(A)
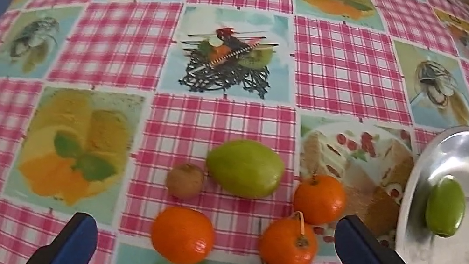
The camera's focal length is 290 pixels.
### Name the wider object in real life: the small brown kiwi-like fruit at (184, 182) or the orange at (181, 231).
the orange

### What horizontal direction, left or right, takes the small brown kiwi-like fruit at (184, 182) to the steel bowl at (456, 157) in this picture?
right

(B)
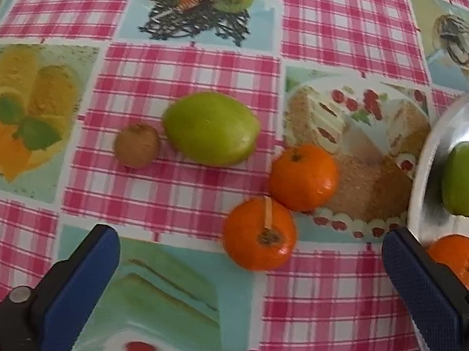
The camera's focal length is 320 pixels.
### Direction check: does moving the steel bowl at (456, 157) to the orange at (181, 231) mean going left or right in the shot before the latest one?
left

